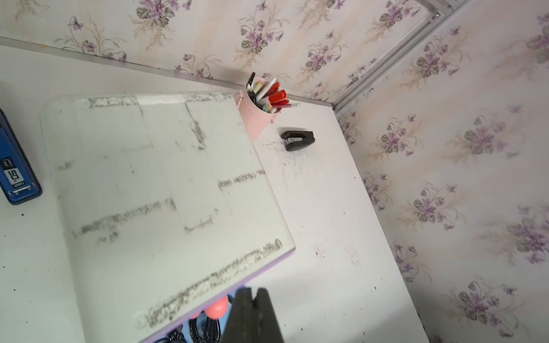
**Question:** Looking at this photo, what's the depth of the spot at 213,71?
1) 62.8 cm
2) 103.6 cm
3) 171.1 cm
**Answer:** 1

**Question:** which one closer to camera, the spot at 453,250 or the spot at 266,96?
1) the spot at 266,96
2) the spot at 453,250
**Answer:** 1

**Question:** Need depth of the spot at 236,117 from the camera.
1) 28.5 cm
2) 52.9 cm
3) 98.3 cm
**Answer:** 1

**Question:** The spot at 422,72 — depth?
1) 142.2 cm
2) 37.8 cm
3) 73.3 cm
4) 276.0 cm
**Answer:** 3

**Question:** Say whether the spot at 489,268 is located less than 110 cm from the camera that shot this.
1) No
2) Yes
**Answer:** 2

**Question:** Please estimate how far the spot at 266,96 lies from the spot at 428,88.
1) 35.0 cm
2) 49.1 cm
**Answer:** 2

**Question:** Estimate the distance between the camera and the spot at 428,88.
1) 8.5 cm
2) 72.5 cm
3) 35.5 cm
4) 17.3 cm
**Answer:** 2

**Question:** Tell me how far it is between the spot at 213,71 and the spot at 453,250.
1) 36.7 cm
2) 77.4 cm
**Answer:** 2

